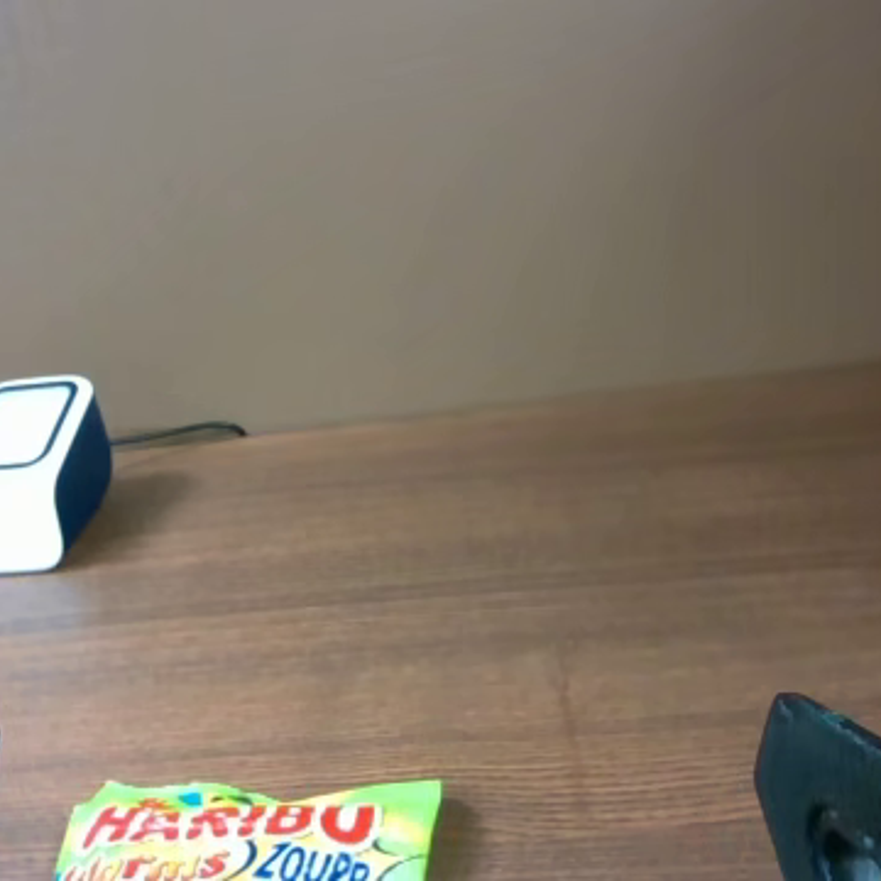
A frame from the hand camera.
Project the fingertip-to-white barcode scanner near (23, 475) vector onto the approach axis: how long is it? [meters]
0.355 meters
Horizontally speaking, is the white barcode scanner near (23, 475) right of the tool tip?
no
